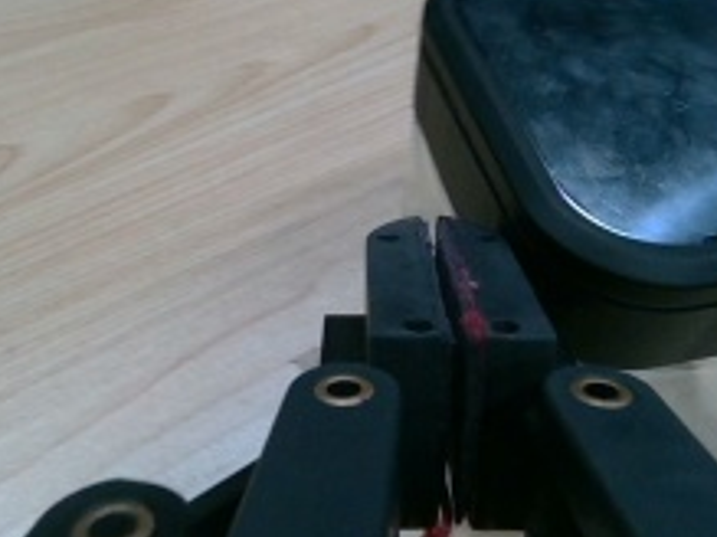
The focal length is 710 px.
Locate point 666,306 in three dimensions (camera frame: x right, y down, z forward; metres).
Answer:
(0.038, 0.005, 0.088)

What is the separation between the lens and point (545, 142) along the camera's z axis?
0.316ft

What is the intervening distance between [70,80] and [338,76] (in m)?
0.091

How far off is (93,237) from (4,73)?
8.6 cm

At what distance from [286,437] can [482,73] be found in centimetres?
6.8

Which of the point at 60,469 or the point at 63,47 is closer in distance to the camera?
the point at 60,469

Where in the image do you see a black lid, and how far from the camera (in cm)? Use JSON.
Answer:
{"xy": [715, 132], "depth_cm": 9.7}

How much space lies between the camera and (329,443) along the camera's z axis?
0.065 m

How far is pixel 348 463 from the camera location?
0.062 m

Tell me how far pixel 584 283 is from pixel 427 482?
32mm

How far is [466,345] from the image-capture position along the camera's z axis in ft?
0.262

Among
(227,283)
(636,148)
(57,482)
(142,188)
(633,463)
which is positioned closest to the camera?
(633,463)

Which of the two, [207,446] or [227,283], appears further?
[227,283]

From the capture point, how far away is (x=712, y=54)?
0.112 meters

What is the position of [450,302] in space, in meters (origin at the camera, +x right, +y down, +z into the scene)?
(0.012, 0.004, 0.091)

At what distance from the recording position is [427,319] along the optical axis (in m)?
0.084

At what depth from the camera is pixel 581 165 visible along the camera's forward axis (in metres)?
0.094

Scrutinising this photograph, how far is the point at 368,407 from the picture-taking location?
70 mm
